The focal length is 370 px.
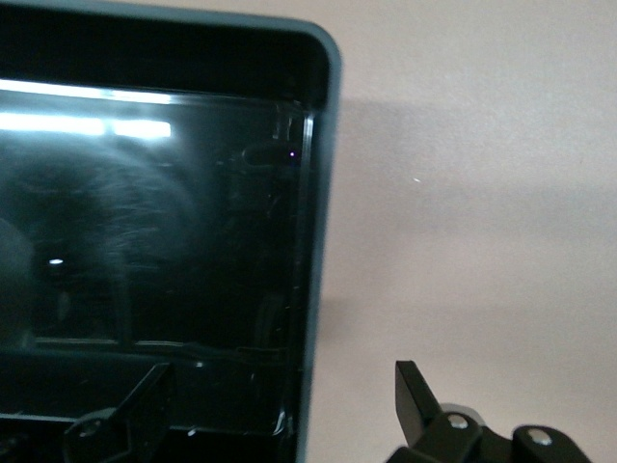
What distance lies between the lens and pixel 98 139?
0.217 meters

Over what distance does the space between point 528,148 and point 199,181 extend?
7.77 inches

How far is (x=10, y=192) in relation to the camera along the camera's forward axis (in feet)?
0.734

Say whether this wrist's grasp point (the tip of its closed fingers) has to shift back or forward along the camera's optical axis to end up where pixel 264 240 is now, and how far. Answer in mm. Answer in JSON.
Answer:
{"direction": "forward", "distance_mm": 64}

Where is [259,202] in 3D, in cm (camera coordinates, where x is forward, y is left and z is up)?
(22.3, 3.0, 1.8)

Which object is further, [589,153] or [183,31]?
[589,153]

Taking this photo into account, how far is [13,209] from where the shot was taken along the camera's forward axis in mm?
226

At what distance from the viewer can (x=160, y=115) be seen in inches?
8.43

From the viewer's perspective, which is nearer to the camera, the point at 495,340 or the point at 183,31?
the point at 183,31

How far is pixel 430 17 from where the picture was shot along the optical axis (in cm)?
20.6

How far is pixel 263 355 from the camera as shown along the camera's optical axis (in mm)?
245

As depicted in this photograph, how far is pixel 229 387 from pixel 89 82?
20.6cm

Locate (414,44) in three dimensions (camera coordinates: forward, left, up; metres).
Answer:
(0.209, -0.058, 0.106)

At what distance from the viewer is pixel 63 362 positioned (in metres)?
0.247

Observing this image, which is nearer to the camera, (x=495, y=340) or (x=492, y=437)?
(x=492, y=437)

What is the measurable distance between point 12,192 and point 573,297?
0.358 meters

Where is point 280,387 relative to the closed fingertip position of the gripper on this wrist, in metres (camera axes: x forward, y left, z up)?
(0.086, 0.010, -0.044)

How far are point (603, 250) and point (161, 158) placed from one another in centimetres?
27.9

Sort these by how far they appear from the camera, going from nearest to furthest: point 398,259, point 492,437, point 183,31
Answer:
point 492,437 < point 183,31 < point 398,259

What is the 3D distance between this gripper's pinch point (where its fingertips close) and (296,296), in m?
0.074

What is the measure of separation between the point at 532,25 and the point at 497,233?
0.119 metres

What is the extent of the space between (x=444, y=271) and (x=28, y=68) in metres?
0.266

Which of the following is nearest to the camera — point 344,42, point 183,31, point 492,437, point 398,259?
point 492,437

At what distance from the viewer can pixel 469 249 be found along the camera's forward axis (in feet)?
0.767

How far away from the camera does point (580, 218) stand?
230 millimetres

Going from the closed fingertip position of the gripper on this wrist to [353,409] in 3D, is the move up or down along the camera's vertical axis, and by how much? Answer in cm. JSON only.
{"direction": "down", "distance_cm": 6.3}

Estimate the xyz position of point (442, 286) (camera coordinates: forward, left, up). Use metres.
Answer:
(0.239, -0.084, -0.035)
